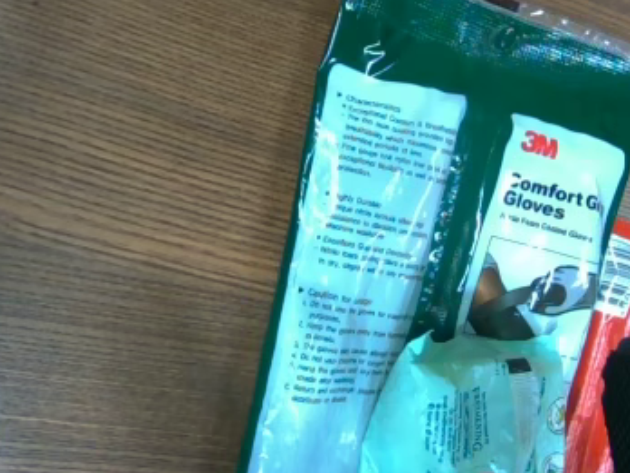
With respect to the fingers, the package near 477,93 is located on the right.
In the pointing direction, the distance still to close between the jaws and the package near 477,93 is 13.3 centimetres.
